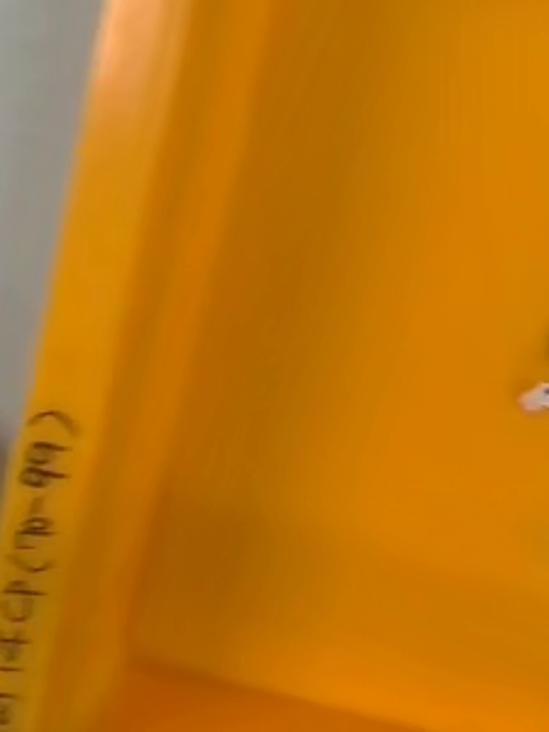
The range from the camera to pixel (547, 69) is 24.2 cm.
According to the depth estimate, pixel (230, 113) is 24.3 cm from the camera.
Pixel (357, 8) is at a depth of 24.5 cm.
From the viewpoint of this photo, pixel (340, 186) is 25.1 cm away.
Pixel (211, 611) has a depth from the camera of 27.2 cm.
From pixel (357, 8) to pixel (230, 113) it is 4.1 cm.
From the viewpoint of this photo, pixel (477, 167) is 24.7 cm away.
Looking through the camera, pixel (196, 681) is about 27.3 cm away.
